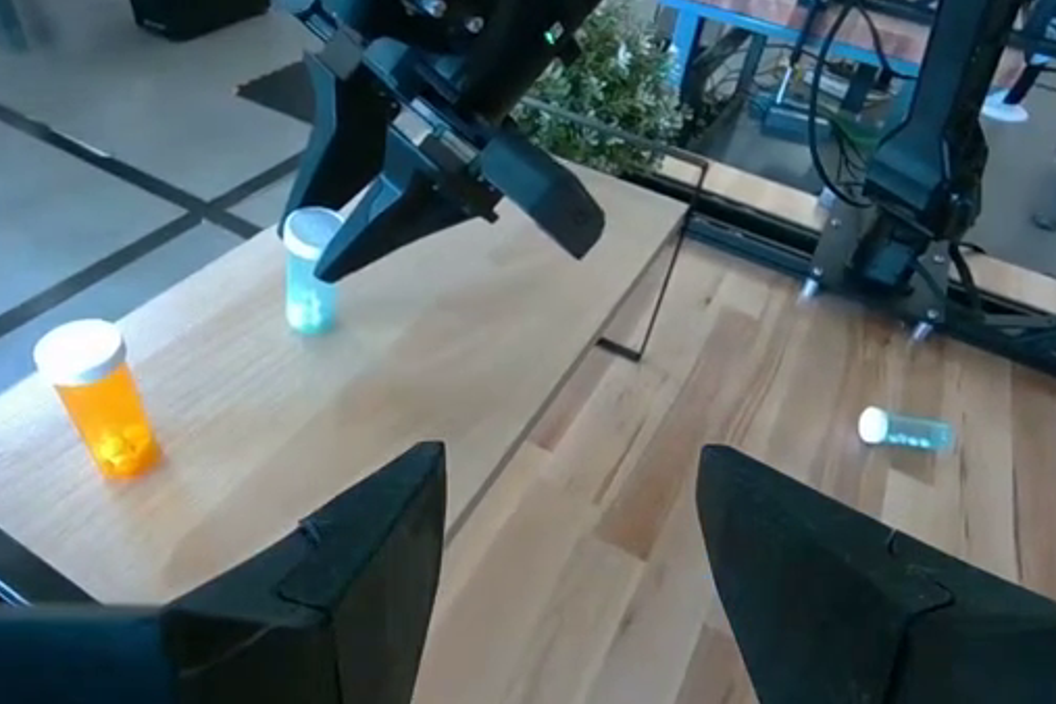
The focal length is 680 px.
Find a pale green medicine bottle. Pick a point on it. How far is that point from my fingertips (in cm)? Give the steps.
Where the fingertips would meet: pixel (585, 477), depth ≈ 11.0 cm
Pale green medicine bottle: pixel (305, 275), depth ≈ 31.4 cm
Ahead = object depth − fingertip depth = 31.4 − 11.0 = 20.4 cm
Right of the fingertips ≈ -11.2 cm
Down from the fingertips ≈ -5.8 cm
Distance = √(ahead² + right² + down²) = √(20.4² + (-11.2)² + (-5.8)²) = 24.0 cm
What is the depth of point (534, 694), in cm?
36.7
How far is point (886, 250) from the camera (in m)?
0.626
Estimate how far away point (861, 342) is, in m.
0.615
